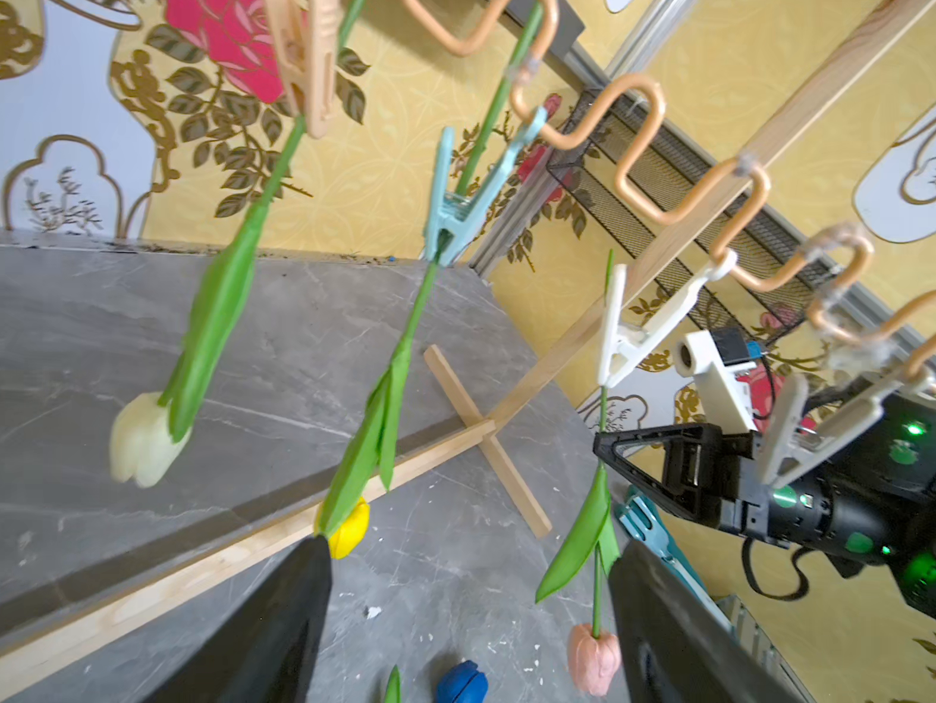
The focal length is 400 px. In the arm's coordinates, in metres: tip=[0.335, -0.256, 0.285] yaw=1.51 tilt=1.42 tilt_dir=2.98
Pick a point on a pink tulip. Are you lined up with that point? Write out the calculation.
Pink tulip: pixel (594, 654)
Where the gripper would land if lowered vertically: below the image
Error right in the image ≈ 0.204 m
Error up in the image ≈ 0.049 m
Image right, in the arm's axes = (cos(yaw), sin(yaw)) = (cos(1.51), sin(1.51)) = (0.061, 0.998)
Image up, in the arm's axes = (-sin(yaw), cos(yaw)) = (-0.998, 0.061)
Move = error right * image right + error up * image up = 0.204 * (0.061, 0.998) + 0.049 * (-0.998, 0.061) = (-0.036, 0.207) m
Goal = tip + move = (0.335, -0.256) + (-0.036, 0.207) = (0.299, -0.049) m
Length of the move = sqrt((-0.036)^2 + 0.207^2) = 0.210 m
Lined up (within 0.02 m)? 0.210 >= 0.02, so no
